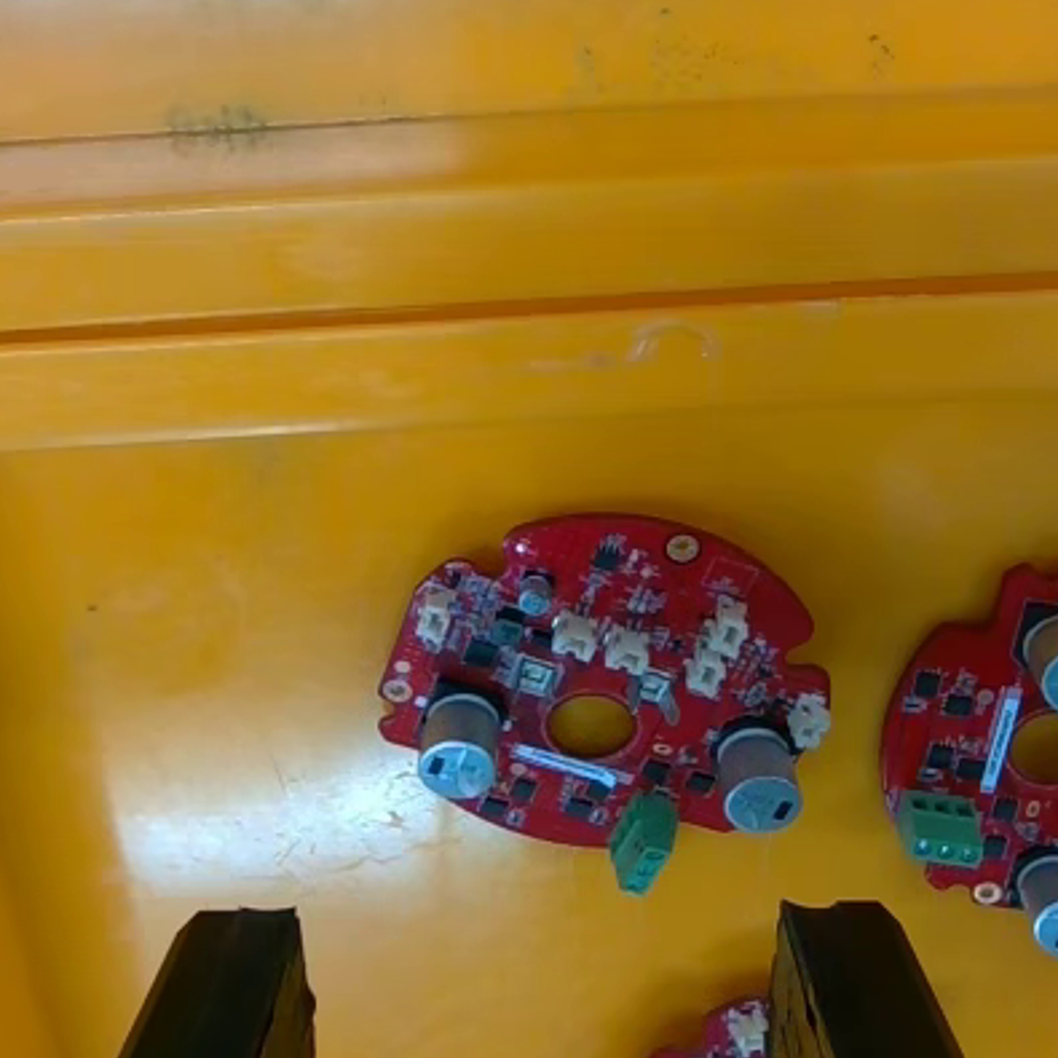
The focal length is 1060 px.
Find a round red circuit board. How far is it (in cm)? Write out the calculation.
Location: (641, 614)
Edge pixels: (384, 680), (826, 680)
Apparent span = 826 - 384 = 442 px
True span ≈ 9.4 cm
Distance = focal length * true span / apparent span = 1060 * 9.4 / 442 = 22.5 cm
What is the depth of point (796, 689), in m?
0.22
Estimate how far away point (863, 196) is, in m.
0.14
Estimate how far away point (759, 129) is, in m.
0.19
